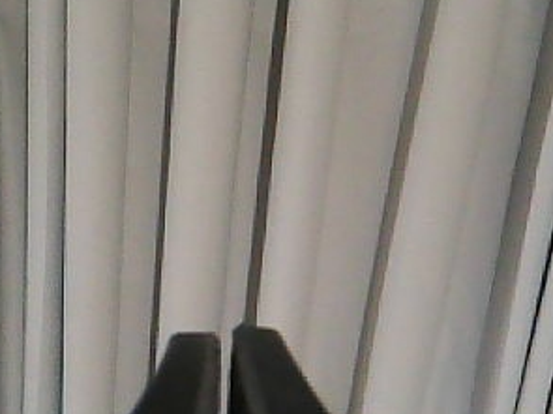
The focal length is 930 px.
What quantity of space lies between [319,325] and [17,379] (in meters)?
0.360

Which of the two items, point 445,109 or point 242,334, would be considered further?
point 445,109

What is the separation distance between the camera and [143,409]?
95 mm

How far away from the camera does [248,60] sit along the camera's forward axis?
3.170 ft

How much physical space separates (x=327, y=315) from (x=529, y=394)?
242 mm

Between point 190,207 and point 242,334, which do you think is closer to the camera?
point 242,334

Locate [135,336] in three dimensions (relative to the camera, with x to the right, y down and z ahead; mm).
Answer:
(-163, 150, 1080)

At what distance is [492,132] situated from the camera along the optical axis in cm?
101.4

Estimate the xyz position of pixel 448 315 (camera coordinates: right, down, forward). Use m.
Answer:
(0.198, 0.125, 1.092)

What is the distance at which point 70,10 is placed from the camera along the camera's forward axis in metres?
0.882

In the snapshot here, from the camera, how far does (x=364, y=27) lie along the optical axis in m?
0.957

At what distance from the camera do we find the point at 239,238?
1.050 metres

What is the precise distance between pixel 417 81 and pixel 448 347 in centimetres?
32.8

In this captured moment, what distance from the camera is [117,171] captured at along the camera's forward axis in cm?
96.8

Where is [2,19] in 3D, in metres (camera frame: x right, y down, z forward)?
(-0.277, -0.191, 0.926)

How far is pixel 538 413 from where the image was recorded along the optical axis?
1.094m

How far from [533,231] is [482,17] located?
0.784 ft

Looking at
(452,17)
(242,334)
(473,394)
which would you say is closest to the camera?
(242,334)

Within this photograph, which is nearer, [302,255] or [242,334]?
[242,334]

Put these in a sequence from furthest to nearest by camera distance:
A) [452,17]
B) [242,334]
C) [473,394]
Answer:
[473,394]
[452,17]
[242,334]

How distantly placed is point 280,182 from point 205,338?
2.883 feet

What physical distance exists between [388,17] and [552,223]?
0.285 metres

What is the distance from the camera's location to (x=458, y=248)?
105.6 centimetres
